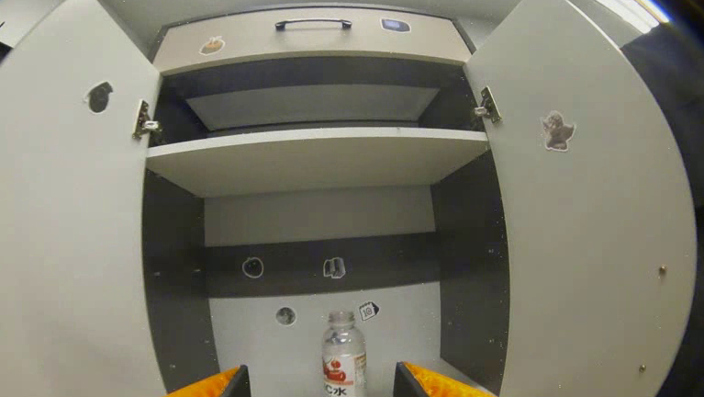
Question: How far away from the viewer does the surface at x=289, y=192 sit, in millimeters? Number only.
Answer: 579

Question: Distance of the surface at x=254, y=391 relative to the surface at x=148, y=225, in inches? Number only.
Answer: 15.4

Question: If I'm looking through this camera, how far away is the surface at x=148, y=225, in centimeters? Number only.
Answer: 31.2

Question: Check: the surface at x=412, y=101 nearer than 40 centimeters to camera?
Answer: No.

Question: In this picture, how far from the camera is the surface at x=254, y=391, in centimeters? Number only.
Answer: 41.8

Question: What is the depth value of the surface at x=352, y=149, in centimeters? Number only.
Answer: 38.8

